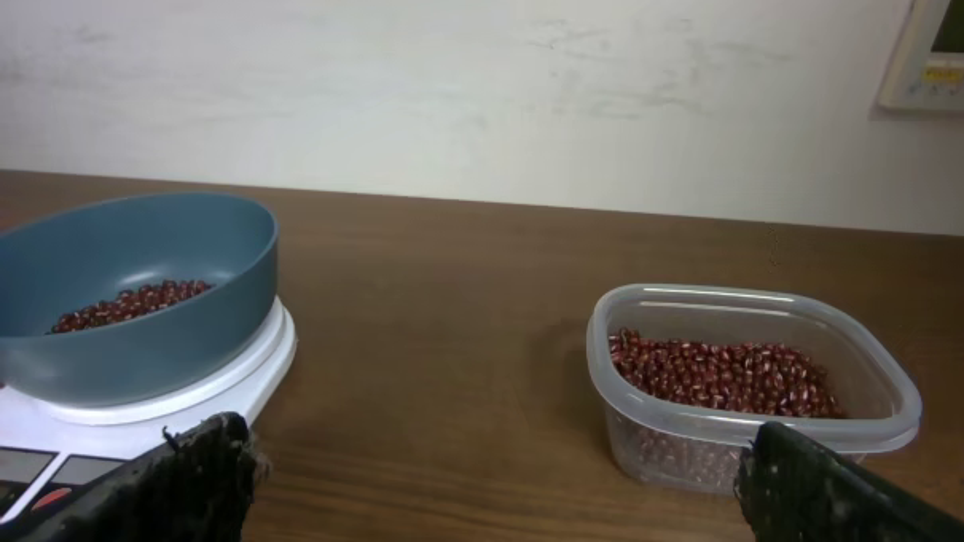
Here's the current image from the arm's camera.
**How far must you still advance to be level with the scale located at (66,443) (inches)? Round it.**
5 inches

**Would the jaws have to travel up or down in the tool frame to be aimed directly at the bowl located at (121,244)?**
down

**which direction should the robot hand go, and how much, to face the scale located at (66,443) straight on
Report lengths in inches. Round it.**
9 inches left and 5 inches down

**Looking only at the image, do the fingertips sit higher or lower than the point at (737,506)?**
higher

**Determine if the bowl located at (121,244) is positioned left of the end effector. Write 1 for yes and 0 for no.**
1

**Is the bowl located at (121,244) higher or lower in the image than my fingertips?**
higher

